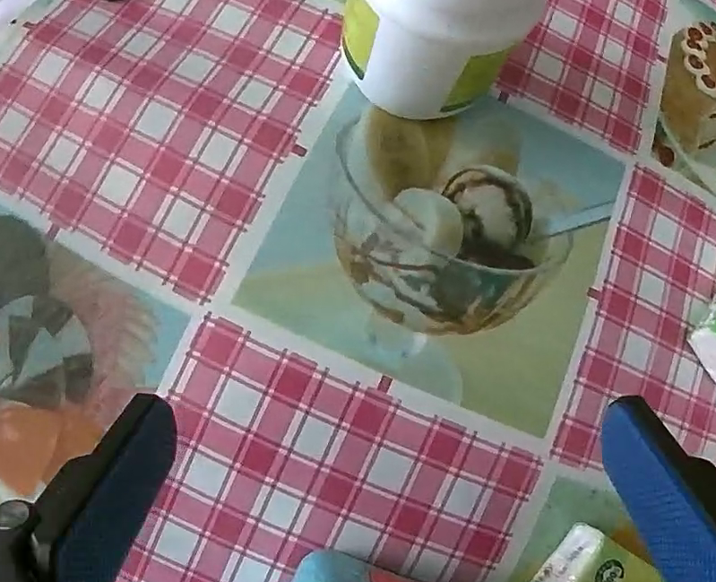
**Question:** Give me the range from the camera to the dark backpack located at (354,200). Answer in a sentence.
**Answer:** No dark backpack in view, so I can't say.

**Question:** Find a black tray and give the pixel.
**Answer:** I can't spot any black tray.

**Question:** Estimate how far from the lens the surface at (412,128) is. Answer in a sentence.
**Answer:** The surface at (412,128) sits about 8 in away.

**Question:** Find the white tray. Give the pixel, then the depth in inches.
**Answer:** I don't see a white tray.

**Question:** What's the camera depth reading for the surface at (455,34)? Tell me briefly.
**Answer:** Maybe 5 in.

